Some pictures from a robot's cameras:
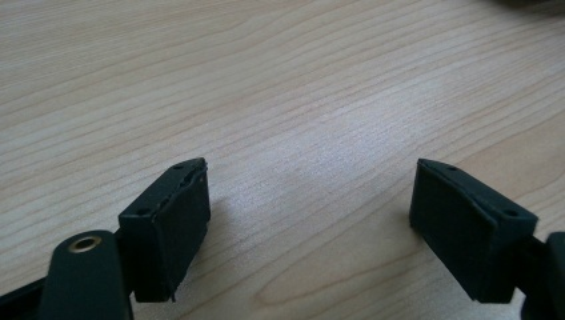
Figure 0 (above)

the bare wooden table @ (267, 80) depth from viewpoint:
13.7 cm
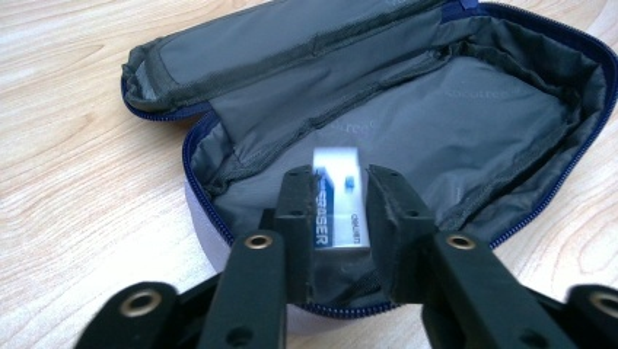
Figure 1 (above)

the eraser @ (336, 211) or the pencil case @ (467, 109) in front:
the eraser
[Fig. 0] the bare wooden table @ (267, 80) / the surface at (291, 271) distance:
8.6 cm
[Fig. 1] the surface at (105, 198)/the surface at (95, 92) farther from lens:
the surface at (95, 92)
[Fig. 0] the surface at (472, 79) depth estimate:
13.8 cm
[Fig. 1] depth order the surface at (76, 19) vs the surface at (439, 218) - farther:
the surface at (76, 19)
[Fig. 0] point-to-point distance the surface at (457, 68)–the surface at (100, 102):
17.1 cm
